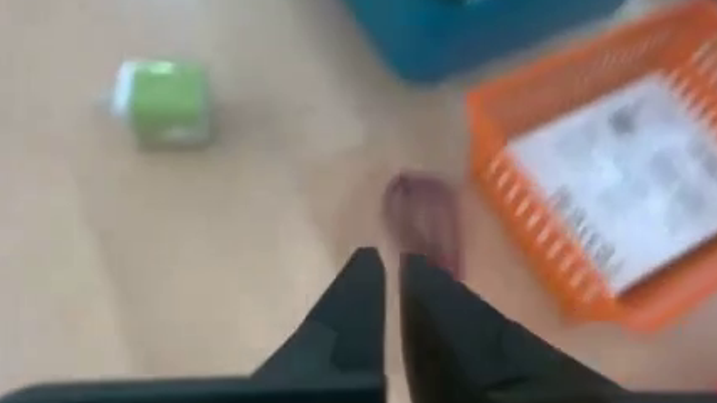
the white card at pixel 648,168 depth estimate	271 mm
depth order point 269,46 vs point 140,140 - farther	point 269,46
the white card at pixel 648,168 ↔ point 434,329 distance	239 mm
more distant of point 637,323 / point 434,329	point 637,323
lens-to-point 697,157 distance	277 mm
Euclidean distance point 269,46 to point 476,202	142 mm
point 476,202 depth value	273 mm
